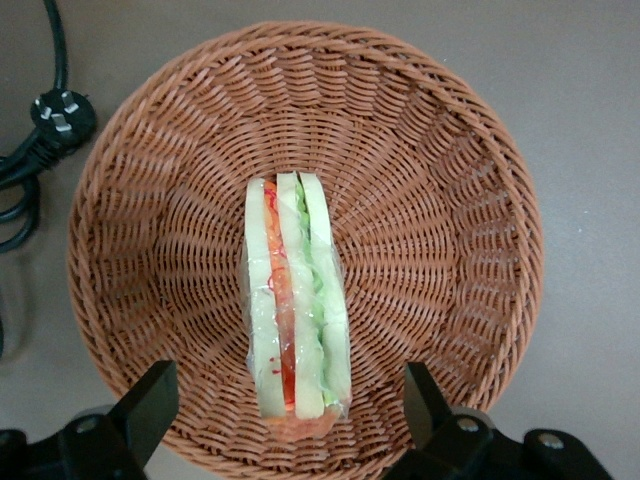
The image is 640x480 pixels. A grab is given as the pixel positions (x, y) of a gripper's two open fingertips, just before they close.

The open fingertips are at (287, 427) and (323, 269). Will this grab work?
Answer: No

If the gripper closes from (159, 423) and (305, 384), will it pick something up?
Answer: No

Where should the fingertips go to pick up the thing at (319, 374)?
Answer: [[223, 370], [388, 330]]

